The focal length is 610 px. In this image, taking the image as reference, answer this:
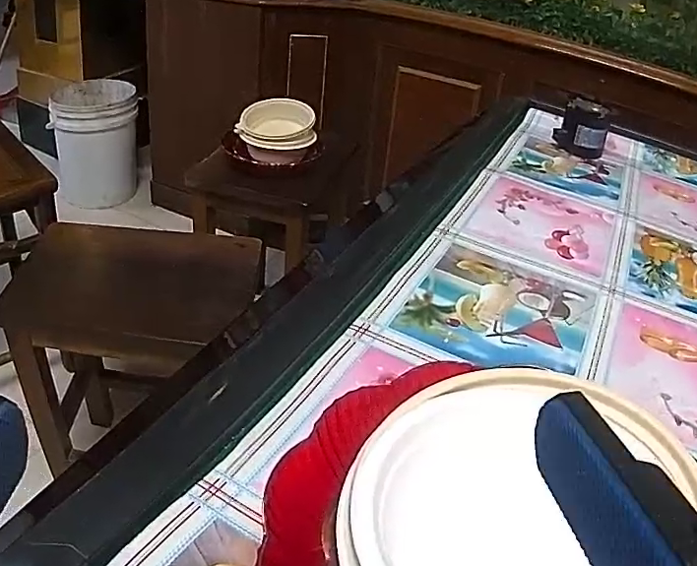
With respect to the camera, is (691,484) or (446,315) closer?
(691,484)

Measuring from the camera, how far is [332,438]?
240mm

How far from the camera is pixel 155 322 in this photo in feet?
2.57

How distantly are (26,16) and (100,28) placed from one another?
377mm

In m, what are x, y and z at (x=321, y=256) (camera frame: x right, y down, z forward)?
(-0.020, -0.020, 0.451)

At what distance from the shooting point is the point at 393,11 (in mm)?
1416

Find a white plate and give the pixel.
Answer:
(466, 549)

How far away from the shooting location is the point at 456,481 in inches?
8.43

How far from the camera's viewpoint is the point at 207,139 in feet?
5.54

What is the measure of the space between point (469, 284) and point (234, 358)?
18.2 centimetres

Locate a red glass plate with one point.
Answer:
(298, 521)

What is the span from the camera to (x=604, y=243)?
1.660ft

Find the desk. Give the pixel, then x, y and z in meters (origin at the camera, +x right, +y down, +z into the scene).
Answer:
[684, 363], at (0.238, 0.062, 0.380)

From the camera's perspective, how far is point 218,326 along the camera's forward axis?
0.79 metres

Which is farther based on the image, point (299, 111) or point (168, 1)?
point (168, 1)

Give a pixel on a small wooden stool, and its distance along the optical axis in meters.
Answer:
(280,188), 1.103 meters

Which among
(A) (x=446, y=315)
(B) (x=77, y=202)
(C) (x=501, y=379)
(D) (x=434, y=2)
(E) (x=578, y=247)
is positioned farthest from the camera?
(B) (x=77, y=202)

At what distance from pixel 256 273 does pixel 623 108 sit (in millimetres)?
973

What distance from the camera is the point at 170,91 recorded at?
5.451ft

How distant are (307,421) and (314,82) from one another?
1395 mm

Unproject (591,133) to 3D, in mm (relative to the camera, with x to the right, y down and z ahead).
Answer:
(286, -166, 652)
